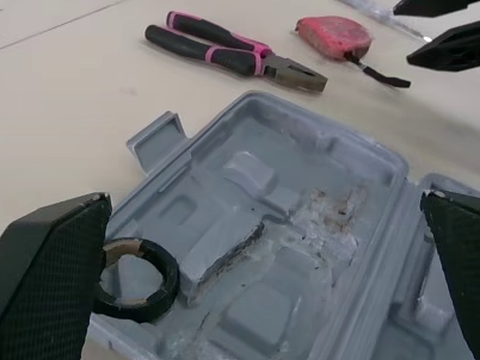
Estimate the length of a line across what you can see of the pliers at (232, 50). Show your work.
True size: about 15.1 cm
Opposite edges: (156, 25), (325, 82)
Size in pixels = sqrt((325 - 156)^2 + (82 - 25)^2) = 178 px
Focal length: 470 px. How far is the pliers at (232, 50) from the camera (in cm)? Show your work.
Distance from the camera = focal length * true size / size in pixels = 470 * 15.1 / 178 = 39.9 cm
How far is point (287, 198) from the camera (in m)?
0.271
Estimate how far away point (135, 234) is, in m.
0.234
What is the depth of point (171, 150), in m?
0.271
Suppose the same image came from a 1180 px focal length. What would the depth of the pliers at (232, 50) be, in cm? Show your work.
Distance from the camera = focal length * true size / size in pixels = 1180 * 15.1 / 178 = 100.1 cm
